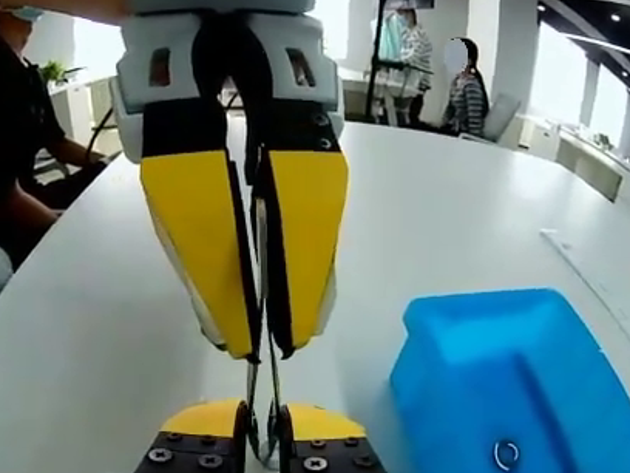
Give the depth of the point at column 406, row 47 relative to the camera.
1699 mm
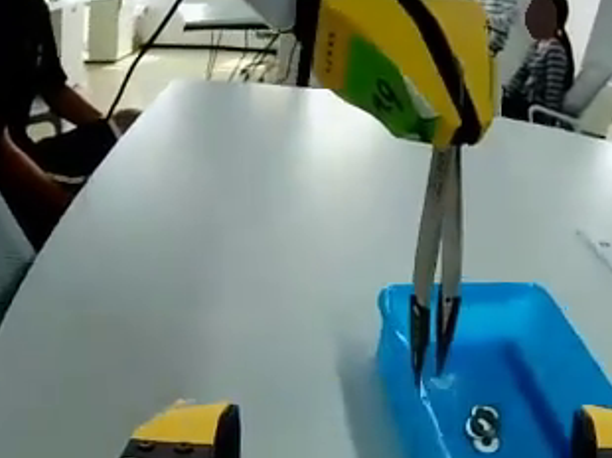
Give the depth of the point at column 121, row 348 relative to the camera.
249 mm
